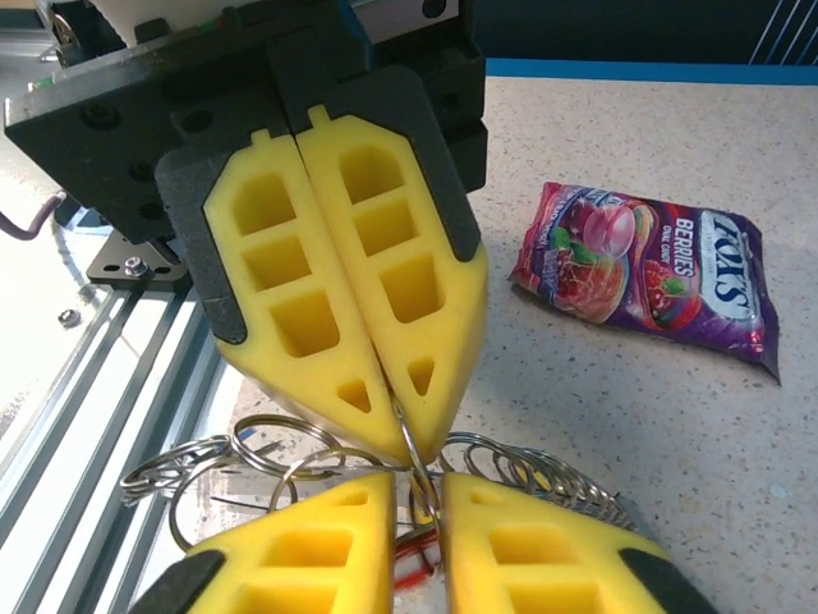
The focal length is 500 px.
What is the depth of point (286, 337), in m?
0.09
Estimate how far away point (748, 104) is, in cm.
50.9
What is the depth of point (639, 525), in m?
0.23
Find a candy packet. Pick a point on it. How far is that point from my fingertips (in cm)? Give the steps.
Where the fingertips would meet: at (418, 498), depth ≈ 9.3 cm
Candy packet: at (662, 269), depth ≈ 30.5 cm
Forward = object depth − fingertip depth = 30.5 − 9.3 = 21.2 cm
Right of the fingertips ≈ 15.3 cm
Down from the fingertips ≈ -6.1 cm
Distance = √(forward² + right² + down²) = √(21.2² + 15.3² + (-6.1)²) = 26.8 cm
